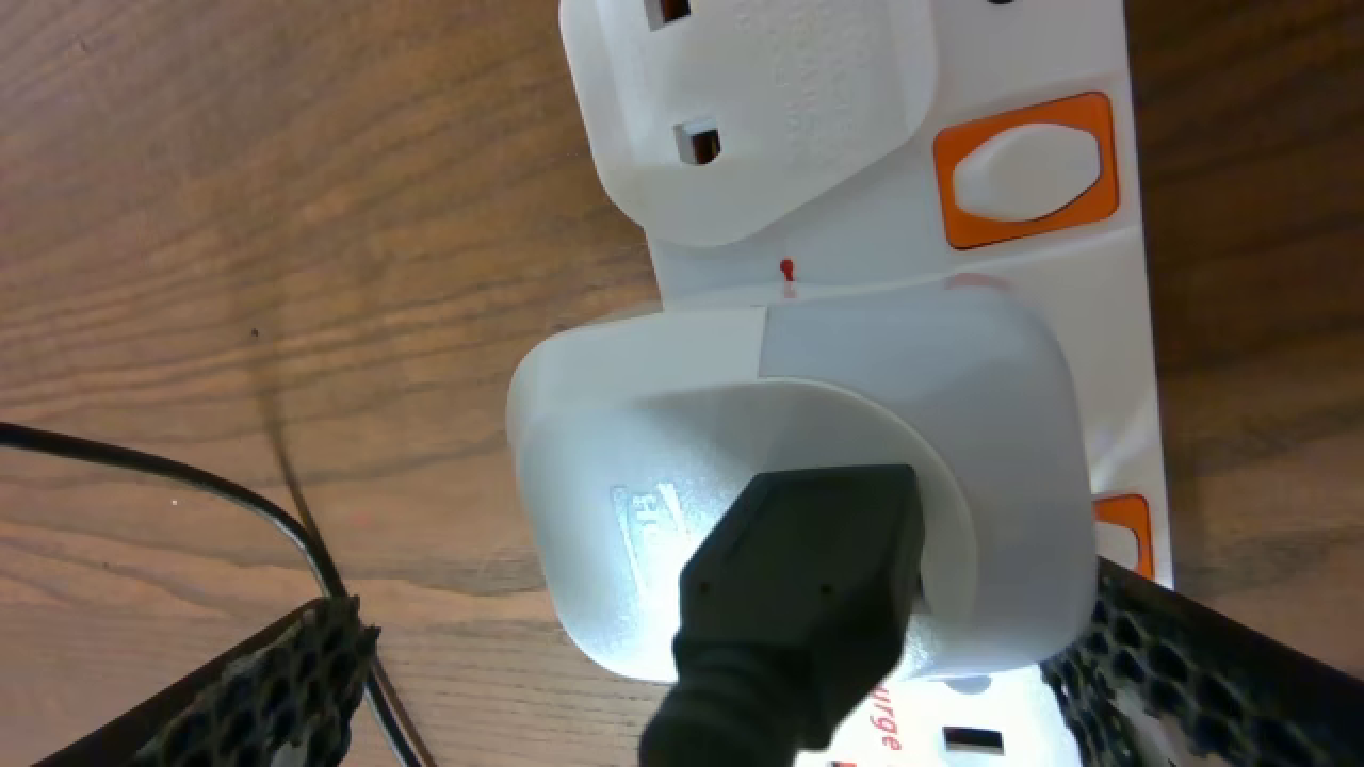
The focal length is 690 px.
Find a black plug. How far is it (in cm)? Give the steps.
Pixel: (802, 567)
Edges: (682, 593), (901, 647)
Size in the image = √((901 − 682)² + (647 − 593)²) = 226 px
Actual size ≈ 1.6 cm
Distance from the camera = focal length × actual size / size in the image = 690 × 1.6 / 226 = 4.9 cm
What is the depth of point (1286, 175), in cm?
9.7
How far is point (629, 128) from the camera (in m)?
0.102
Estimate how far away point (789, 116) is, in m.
0.092
